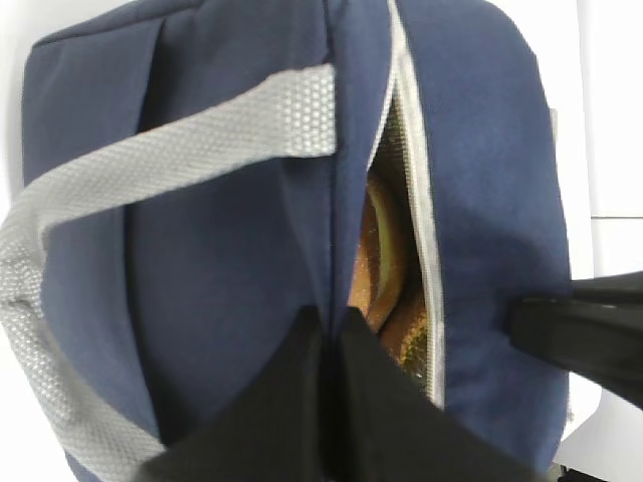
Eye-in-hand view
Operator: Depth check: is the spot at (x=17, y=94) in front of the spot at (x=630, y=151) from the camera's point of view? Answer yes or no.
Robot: Yes
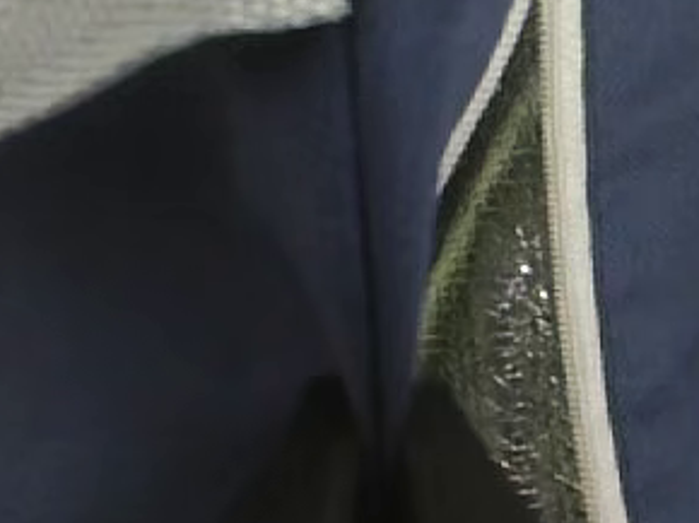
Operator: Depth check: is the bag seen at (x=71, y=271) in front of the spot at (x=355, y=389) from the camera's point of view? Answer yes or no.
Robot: No
